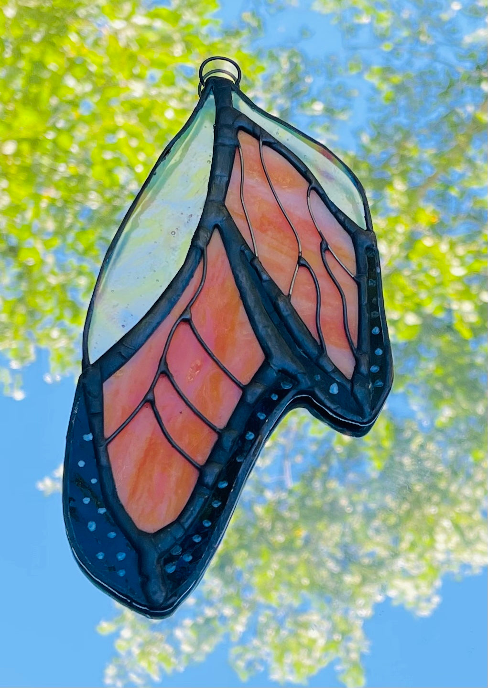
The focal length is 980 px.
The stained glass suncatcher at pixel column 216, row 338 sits 25.5 centimeters from the camera.
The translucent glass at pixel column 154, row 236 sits 26.8 centimeters from the camera.
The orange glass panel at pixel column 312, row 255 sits 27.4 centimeters from the camera.
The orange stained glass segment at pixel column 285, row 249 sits 27.1 centimeters from the camera.
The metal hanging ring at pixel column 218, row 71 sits 29.9 centimeters from the camera.
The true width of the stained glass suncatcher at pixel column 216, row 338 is 8.0 centimeters.
